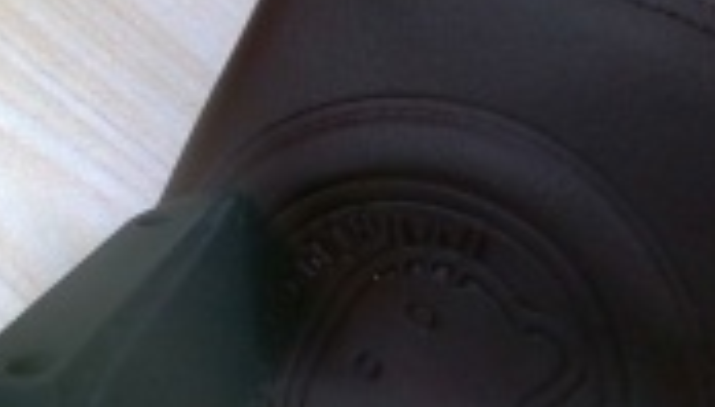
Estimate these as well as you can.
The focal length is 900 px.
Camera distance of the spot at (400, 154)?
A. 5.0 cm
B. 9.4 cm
B. 9.4 cm
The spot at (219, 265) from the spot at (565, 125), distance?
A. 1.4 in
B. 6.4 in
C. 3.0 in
A. 1.4 in
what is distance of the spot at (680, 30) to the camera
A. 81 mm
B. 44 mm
A. 81 mm
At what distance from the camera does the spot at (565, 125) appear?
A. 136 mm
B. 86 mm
B. 86 mm
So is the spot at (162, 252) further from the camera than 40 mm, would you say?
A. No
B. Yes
B. Yes
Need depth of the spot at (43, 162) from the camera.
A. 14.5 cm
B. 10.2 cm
A. 14.5 cm
